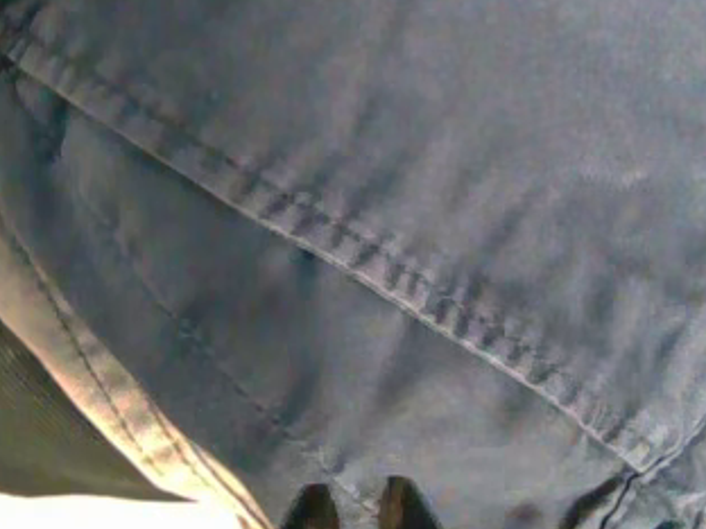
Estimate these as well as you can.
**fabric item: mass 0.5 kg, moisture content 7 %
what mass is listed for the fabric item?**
0.5 kg

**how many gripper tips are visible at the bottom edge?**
Two

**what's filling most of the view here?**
Dark grey-blue stitched fabric

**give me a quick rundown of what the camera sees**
A close-up of dark grey-blue fabric, probably a garment, with a puckered stitched seam running diagonally across it. A pale beige stitched edge shows at the lower left, next to a patch of dark olive material and a bright white area. Two dark gripper tips poke in at the bottom.

**Does the point at (496, 161) sit beyond the 7.7 centimeters mark from the camera? True or false?**
True

**Range to the spot at pixel (354, 306)?**
13.8 centimeters

